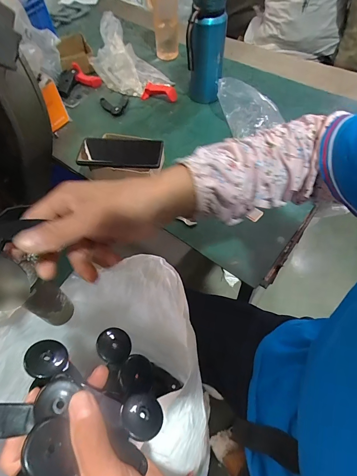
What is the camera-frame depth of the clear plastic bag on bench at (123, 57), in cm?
72.5
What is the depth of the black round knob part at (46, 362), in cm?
25.5
